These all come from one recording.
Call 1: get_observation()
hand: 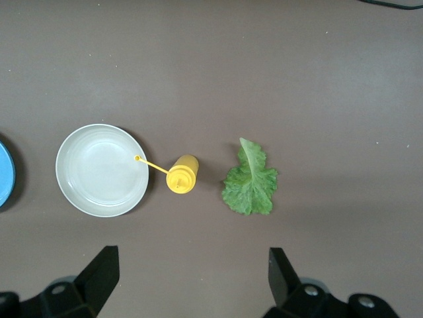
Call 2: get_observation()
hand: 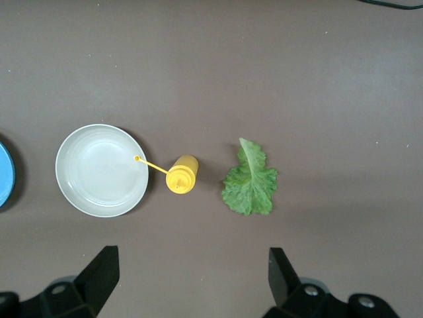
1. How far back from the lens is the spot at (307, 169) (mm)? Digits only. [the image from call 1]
545
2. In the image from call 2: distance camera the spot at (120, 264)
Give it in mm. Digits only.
587
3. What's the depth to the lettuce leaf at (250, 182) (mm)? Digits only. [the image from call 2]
530
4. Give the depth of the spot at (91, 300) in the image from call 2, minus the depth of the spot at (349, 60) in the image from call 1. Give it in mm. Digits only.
-397
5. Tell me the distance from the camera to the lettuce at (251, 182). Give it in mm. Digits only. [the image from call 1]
530
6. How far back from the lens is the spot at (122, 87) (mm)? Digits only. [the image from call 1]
533
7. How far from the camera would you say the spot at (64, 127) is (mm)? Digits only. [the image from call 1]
548
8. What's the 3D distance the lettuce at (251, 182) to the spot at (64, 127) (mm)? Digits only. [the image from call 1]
417
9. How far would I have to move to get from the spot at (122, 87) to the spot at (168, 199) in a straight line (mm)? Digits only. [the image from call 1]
258
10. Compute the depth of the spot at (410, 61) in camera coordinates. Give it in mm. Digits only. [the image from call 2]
511
